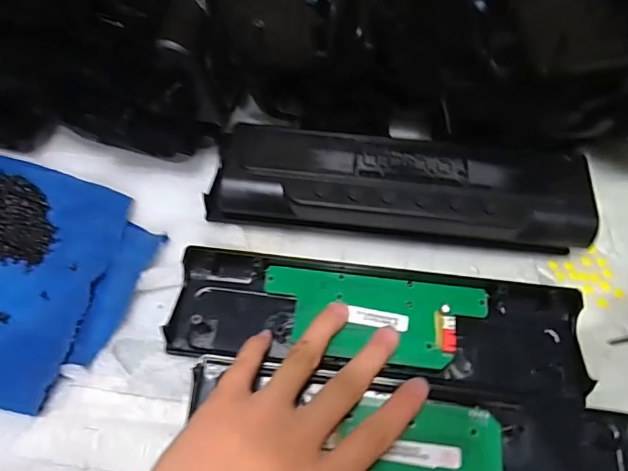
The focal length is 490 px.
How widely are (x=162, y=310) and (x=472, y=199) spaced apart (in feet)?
0.69

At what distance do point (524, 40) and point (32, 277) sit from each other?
13.98 inches

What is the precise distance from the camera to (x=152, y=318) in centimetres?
31.3

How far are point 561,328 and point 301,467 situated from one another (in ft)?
0.59

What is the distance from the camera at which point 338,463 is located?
0.24 metres

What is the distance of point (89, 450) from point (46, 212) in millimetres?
165

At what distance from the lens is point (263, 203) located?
325mm

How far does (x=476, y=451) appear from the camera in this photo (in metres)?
0.27

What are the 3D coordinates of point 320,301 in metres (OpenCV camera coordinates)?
(0.004, 0.041, 0.307)

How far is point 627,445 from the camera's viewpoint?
27.2cm

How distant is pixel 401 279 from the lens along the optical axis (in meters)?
0.32

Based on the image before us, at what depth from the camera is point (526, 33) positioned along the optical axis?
0.32 meters

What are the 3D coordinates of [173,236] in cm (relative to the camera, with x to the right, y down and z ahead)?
(-9.5, 0.1, 33.3)

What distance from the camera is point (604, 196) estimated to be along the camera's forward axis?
1.182 feet

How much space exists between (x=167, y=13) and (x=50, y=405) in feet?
0.81

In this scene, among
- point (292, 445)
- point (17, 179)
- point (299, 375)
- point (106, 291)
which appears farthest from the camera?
point (17, 179)

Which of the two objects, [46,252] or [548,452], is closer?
[548,452]

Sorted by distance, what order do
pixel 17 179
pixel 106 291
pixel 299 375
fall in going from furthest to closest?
pixel 17 179 → pixel 106 291 → pixel 299 375

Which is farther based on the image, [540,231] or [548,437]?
[540,231]

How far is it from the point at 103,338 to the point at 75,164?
139 mm

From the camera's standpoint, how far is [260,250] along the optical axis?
1.090 ft

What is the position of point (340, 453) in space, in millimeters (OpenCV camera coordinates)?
(13, 107, 241)

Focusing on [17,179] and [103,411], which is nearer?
[103,411]
